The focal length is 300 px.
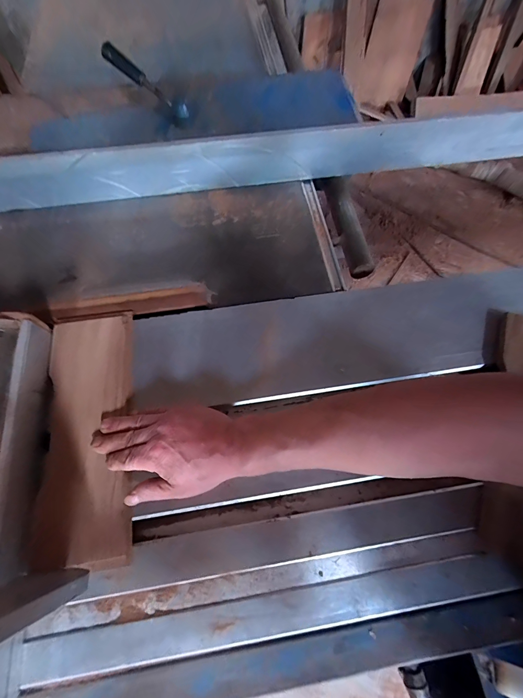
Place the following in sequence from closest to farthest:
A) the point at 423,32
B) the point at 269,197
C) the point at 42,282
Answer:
the point at 42,282 → the point at 269,197 → the point at 423,32

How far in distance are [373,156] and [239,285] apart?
0.325m

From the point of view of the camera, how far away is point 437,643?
0.291 meters

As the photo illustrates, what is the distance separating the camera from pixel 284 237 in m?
0.477

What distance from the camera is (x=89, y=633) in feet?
0.963

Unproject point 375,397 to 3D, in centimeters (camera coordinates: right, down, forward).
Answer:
(9.7, 4.1, 25.7)

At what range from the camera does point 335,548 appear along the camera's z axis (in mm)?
320

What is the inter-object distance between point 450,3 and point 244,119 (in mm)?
1436

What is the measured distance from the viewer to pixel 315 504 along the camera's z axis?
0.353 m

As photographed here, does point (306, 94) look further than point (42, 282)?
Yes

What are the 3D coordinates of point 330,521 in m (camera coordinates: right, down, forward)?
(0.075, 0.187, 0.329)

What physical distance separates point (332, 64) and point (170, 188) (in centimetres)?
164.8

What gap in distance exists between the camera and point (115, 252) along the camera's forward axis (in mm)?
468

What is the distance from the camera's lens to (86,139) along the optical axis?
0.474m

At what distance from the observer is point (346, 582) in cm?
31.0

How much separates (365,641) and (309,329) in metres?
0.334

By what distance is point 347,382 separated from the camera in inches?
15.33

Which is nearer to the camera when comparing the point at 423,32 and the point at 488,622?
the point at 488,622

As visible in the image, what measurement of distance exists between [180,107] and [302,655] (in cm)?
70.5

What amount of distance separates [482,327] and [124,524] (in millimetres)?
516

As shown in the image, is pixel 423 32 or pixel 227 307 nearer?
pixel 227 307

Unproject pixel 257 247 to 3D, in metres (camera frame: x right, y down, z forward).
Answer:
(-0.006, -0.158, 0.474)

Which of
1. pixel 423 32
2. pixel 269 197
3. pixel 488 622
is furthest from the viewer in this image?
pixel 423 32
